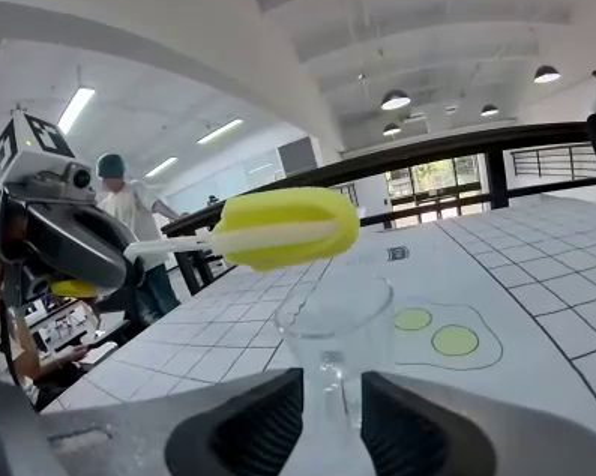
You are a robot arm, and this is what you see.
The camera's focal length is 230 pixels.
Question: Along the viewing direction, how far away is the brush? Use a full sentence.
Answer: Looking through the camera, the brush is about 0.13 m away.

Question: If I'm looking through this camera, how far away is point x=482, y=72? Use a full sentence.
Answer: The scene depth at point x=482, y=72 is 3.41 m.

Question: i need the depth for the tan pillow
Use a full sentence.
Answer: There isn't a tan pillow in this view.

